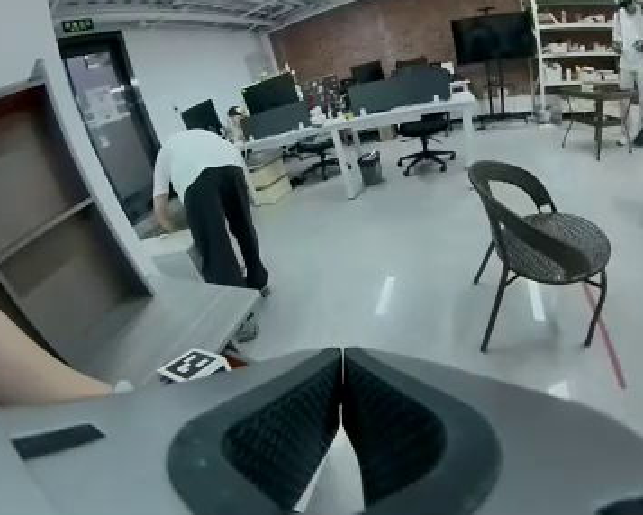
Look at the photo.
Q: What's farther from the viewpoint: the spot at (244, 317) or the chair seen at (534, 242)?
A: chair seen at (534, 242)
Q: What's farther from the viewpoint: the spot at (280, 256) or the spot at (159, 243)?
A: spot at (280, 256)
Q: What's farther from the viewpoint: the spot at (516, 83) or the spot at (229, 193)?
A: spot at (516, 83)
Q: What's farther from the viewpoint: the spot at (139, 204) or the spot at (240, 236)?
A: spot at (139, 204)
